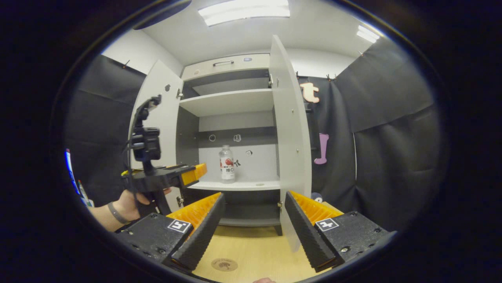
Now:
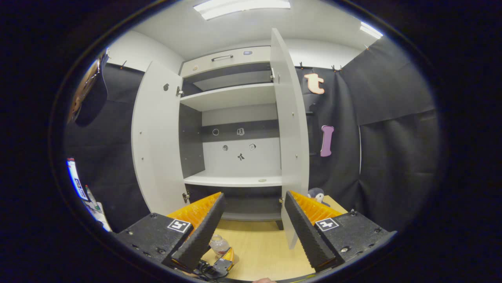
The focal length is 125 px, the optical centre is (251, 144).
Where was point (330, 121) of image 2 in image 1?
[325, 129]
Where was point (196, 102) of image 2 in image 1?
[194, 106]
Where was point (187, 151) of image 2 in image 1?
[183, 155]
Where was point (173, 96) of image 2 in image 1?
[173, 98]
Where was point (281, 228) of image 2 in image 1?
[280, 233]
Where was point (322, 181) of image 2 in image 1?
[319, 188]
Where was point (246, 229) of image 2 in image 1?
[243, 236]
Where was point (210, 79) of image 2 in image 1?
[209, 85]
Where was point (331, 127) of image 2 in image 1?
[326, 135]
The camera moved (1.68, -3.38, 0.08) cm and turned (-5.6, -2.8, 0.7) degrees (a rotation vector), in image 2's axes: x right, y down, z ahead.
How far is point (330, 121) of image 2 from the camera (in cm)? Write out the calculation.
Match in image 1: (325, 129)
Lens distortion: too large to triangulate
Depth by eye: about 90.3 cm
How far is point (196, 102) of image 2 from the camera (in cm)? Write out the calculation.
Match in image 1: (194, 106)
Lens distortion: too large to triangulate
Depth by eye: about 58.0 cm
